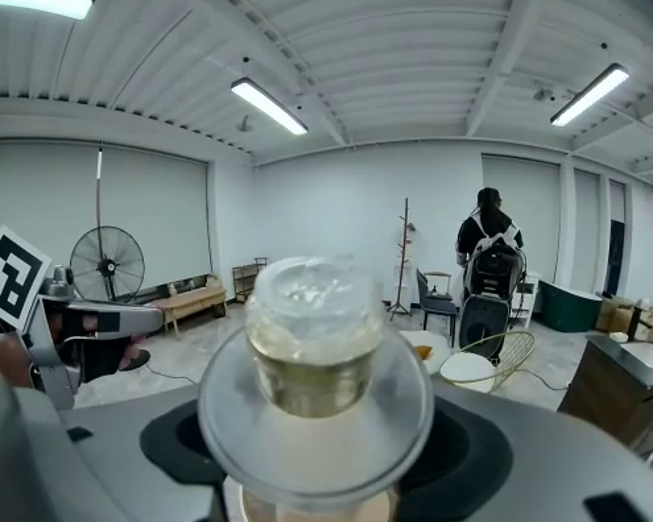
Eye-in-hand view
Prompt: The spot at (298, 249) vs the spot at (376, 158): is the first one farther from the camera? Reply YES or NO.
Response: YES.

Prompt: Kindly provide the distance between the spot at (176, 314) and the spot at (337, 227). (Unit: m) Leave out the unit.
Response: 2.75

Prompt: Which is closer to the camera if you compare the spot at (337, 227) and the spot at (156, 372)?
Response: spot at (156, 372)

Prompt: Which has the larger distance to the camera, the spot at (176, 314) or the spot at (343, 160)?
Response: spot at (343, 160)

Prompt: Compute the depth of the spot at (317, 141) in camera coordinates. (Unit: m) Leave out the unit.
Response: 3.25

